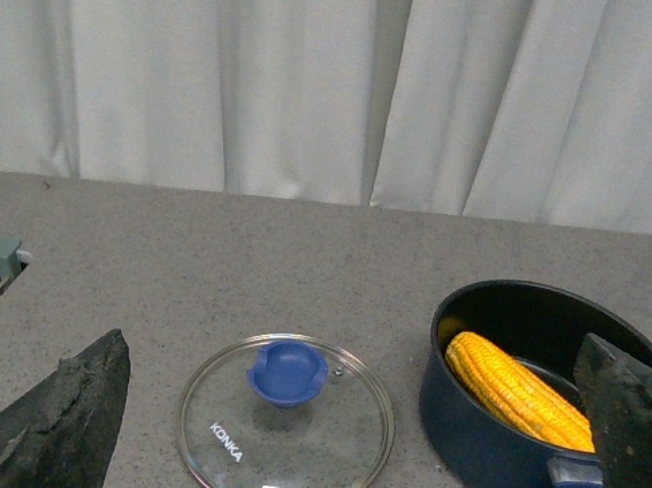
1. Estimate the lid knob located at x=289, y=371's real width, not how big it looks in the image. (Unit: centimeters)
5.4
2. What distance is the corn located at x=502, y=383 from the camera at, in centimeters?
38.7
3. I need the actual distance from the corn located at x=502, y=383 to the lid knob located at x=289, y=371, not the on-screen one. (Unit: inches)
6.1
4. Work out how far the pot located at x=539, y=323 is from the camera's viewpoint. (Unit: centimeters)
46.2
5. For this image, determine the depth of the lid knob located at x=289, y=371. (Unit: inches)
16.1
